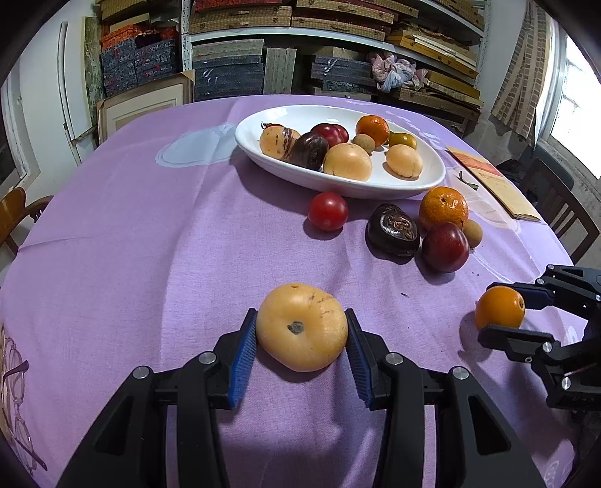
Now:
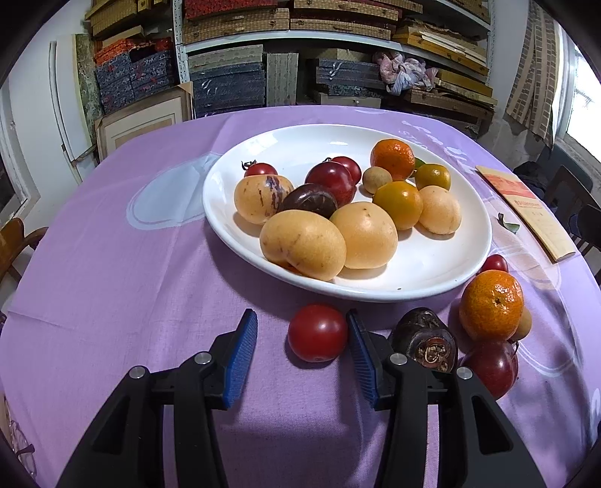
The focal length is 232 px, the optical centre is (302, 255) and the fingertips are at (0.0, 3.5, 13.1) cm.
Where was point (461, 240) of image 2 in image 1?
[422, 179]
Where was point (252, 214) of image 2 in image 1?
[269, 150]
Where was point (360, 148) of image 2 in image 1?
[349, 123]
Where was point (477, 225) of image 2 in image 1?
[435, 172]
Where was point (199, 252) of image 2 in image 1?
[229, 175]
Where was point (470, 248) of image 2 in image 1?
[428, 180]
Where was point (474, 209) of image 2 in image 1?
[434, 164]
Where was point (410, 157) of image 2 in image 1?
[386, 128]
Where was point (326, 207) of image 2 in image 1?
[323, 146]
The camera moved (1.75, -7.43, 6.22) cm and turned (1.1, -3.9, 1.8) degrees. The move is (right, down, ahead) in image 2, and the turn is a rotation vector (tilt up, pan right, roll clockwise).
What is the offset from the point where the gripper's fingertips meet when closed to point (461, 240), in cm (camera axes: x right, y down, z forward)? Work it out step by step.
Same point in image 1: (422, 179)
Lens distortion: too large to triangulate
Estimated depth ≈ 16.0 cm
Right of the camera ≈ 13.3 cm
Down from the camera ≈ -1.3 cm
From the fingertips = (right, down, depth) − fingertips = (13.3, -1.3, 16.0) − (0.0, 3.5, 13.1) = (13.3, -4.8, 2.9) cm
Between the fingers? no
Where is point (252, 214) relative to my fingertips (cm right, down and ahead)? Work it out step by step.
Same point in image 1: (269, 150)
Lens distortion: too large to triangulate
Estimated depth ≈ 15.2 cm
Right of the camera ≈ -3.4 cm
Down from the camera ≈ -2.8 cm
From the fingertips = (right, down, depth) − fingertips = (-3.4, -2.8, 15.2) − (0.0, 3.5, 13.1) = (-3.4, -6.3, 2.1) cm
Between the fingers? no
